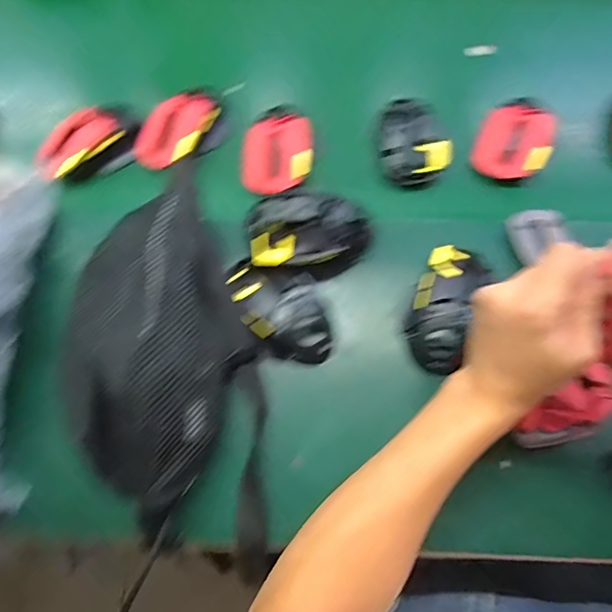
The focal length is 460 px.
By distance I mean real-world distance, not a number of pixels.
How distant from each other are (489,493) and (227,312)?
26.3 cm

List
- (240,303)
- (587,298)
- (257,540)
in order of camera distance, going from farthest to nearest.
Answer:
(240,303) > (257,540) > (587,298)

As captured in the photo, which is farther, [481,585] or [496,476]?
[481,585]

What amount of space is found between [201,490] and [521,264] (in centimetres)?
34.8

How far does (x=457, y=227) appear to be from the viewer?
0.431 metres

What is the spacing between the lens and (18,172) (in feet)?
1.415

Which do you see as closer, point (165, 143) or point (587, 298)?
point (587, 298)

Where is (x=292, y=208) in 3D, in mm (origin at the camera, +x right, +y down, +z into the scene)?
(-12, -86, 406)

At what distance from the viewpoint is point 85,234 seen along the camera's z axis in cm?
45.0

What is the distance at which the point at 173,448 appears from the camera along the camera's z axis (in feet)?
1.146

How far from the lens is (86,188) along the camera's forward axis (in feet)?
1.568

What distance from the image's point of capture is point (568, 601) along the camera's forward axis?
42.5 centimetres

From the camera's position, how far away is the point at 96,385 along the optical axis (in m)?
0.346

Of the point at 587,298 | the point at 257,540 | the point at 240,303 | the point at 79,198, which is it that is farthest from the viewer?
the point at 79,198

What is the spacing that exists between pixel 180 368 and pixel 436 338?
8.90 inches

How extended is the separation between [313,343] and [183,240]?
142mm

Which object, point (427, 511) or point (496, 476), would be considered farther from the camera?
point (496, 476)

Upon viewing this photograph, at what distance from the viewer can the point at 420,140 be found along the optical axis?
480mm

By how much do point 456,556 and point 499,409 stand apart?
13.6 centimetres

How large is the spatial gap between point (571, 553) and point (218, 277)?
36.0 centimetres

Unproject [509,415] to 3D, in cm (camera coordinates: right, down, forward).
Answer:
(13.6, 7.3, 30.5)

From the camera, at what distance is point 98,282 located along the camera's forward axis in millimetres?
406

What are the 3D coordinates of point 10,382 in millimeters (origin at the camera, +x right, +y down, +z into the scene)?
(-248, 64, 383)
